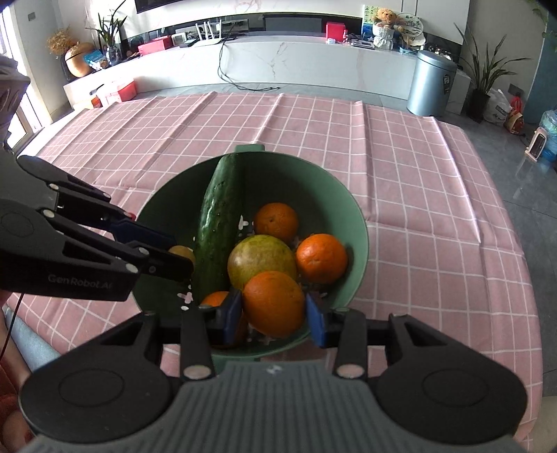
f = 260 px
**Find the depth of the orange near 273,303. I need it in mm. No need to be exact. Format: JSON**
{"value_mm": 132}

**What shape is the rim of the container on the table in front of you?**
Round

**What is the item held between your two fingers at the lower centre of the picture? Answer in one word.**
Orange

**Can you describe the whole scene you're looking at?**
My black gripper is holding an orange above a dark green bowl of fruit and vegetables, which sits on a table with a pink checked cloth. Behind the table is a tiled floor, with a white ledge, potted plants, a bin and assorted household items in the background.

